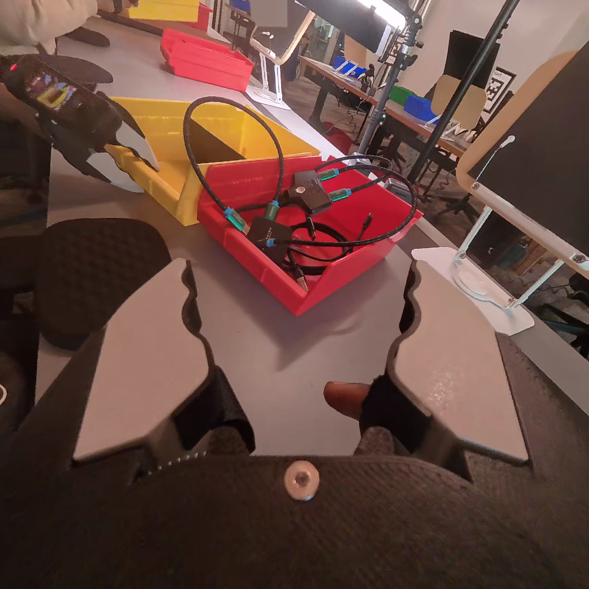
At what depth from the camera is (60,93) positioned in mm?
291

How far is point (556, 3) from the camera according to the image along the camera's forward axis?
3.22 metres

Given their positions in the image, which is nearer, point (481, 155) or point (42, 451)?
point (42, 451)

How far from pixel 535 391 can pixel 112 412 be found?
96 millimetres

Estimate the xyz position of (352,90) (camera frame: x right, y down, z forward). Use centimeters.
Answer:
(46.4, -160.7, 219.4)

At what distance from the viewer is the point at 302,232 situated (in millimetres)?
523

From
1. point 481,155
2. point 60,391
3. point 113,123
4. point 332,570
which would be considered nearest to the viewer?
point 332,570

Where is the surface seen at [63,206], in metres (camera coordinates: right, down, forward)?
(-0.301, -0.119, 0.391)

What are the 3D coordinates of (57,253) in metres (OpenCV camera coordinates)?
(-0.246, -0.045, 0.315)

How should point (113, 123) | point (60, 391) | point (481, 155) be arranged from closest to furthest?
point (60, 391)
point (113, 123)
point (481, 155)

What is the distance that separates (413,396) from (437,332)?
25 millimetres

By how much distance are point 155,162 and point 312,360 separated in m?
0.37

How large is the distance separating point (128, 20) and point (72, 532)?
1911mm

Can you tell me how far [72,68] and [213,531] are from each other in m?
1.02

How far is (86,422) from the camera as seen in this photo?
0.213 ft

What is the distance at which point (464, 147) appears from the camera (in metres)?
1.76

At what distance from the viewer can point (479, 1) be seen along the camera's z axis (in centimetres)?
382.8

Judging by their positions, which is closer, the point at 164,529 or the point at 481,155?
the point at 164,529

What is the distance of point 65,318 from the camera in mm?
273

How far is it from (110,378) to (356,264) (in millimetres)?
354

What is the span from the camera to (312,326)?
1.245ft

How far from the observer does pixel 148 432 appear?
2.48 inches
